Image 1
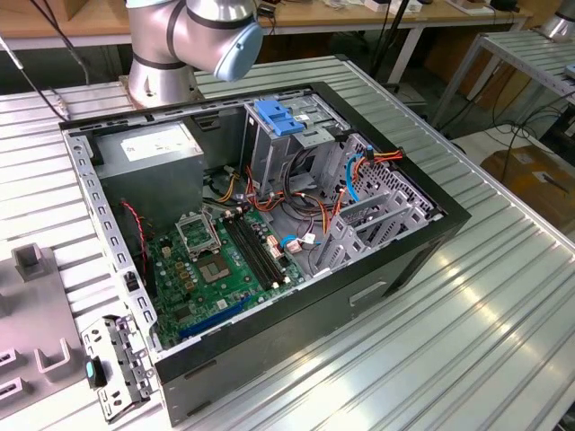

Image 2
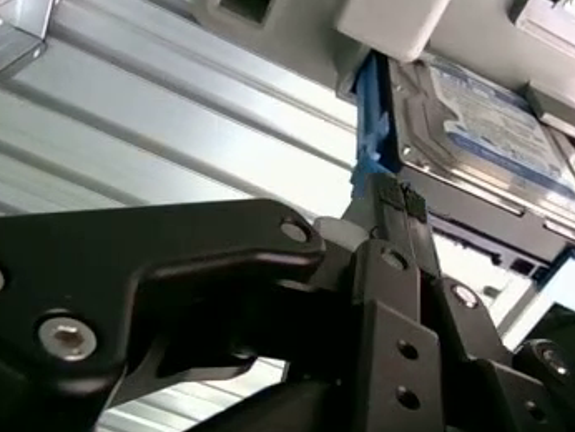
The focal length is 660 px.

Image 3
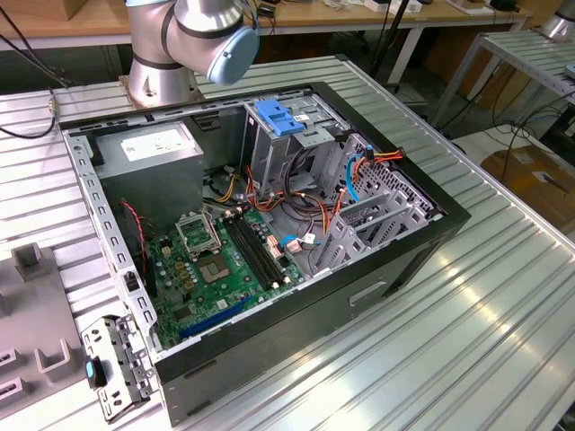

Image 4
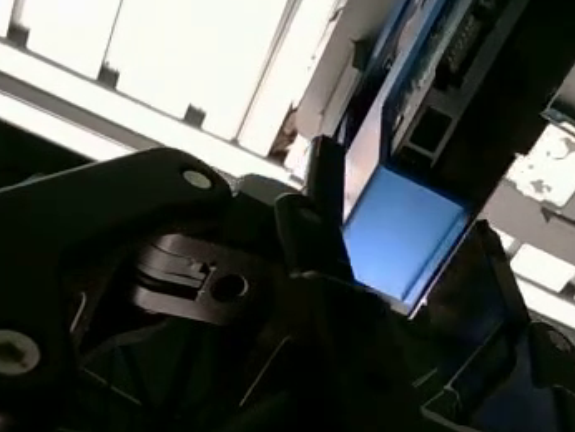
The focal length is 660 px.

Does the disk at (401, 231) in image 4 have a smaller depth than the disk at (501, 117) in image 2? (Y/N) Y.
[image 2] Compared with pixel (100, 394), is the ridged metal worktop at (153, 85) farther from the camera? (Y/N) Y.
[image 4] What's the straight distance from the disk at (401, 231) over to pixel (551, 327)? Approximately 3.5 centimetres.
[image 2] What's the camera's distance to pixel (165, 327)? Approximately 10.2 centimetres.
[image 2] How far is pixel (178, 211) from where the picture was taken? Approximately 10.5 centimetres.
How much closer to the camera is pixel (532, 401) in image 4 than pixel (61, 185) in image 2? 30.6 centimetres.
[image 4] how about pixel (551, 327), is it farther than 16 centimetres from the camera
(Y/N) N.
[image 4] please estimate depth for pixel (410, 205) Approximately 13.0 centimetres.
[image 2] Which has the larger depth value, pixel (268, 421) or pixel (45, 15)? Pixel (45, 15).
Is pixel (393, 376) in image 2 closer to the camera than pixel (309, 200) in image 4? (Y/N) Y.
